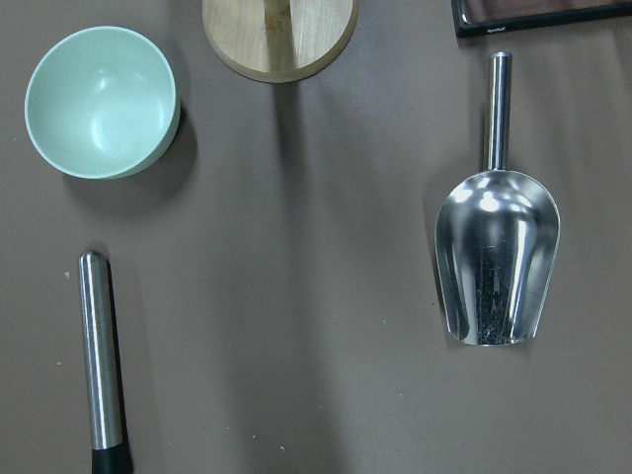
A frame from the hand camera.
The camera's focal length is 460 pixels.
lens-to-point at column 407, row 144 distance:
41.4 cm
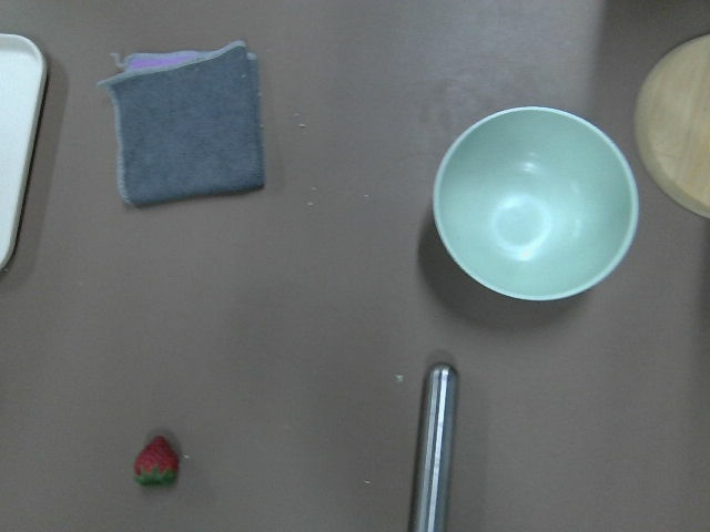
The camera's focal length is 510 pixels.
lens-to-point at column 617, row 305 distance:
38.7 cm
